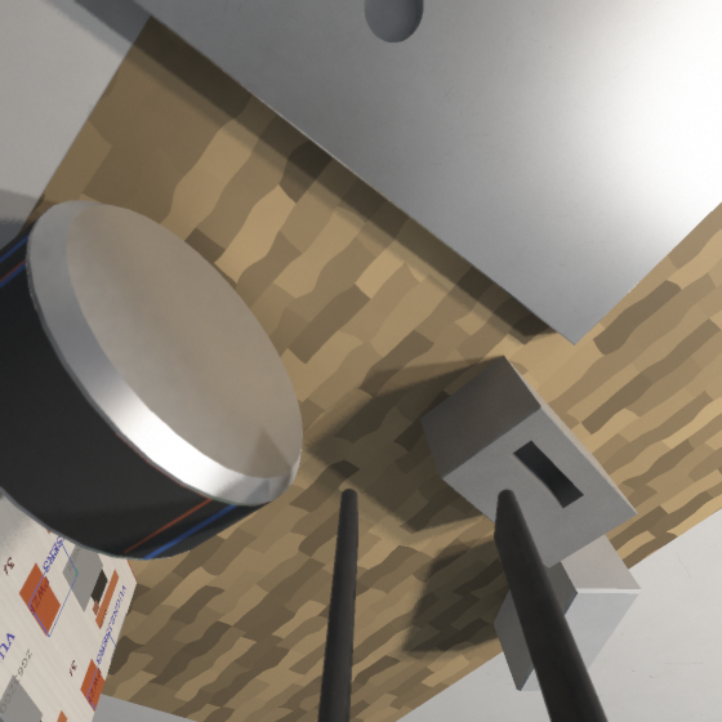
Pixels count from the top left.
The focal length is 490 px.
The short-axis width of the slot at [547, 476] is 0.9 cm.
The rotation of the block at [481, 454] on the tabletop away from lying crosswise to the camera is 48°.
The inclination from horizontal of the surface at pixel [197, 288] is 90°.
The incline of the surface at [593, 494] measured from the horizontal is 0°.
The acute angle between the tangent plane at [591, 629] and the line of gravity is 90°.
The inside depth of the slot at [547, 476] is 1.4 cm.
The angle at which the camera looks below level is 60°.
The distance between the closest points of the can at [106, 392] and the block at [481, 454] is 5.2 cm.
